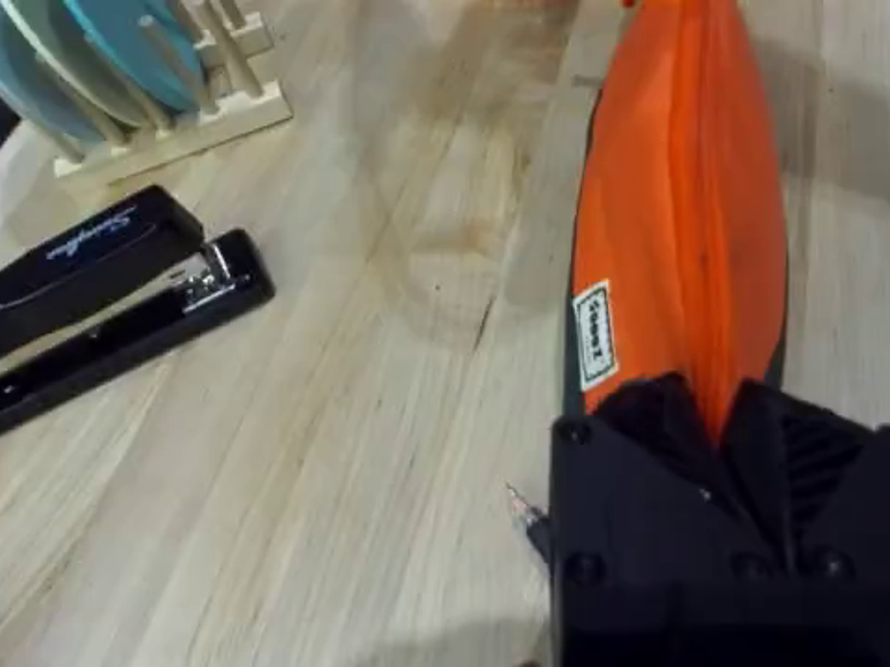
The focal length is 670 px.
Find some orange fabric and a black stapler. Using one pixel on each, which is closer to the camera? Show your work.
Orange fabric: pixel (679, 241), depth ≈ 19.9 cm
Black stapler: pixel (136, 247), depth ≈ 27.0 cm
Comparison: 19.9 < 27.0
Closer: orange fabric
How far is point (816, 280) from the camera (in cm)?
29.3
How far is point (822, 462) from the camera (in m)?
0.145
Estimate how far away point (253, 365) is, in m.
0.305
